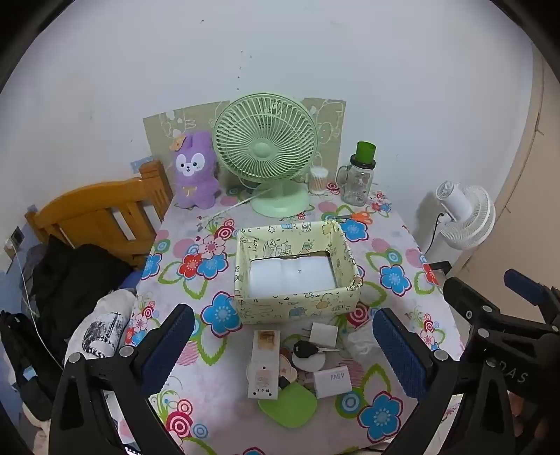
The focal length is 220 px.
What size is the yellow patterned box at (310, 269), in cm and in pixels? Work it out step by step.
Physical size ≈ 20.0 cm
Endpoints: (234, 278), (356, 264)
Size in the image = √((356 − 234)² + (278 − 264)²) = 123 px
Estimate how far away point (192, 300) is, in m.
0.403
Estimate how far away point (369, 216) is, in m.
0.579
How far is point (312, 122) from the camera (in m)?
0.363
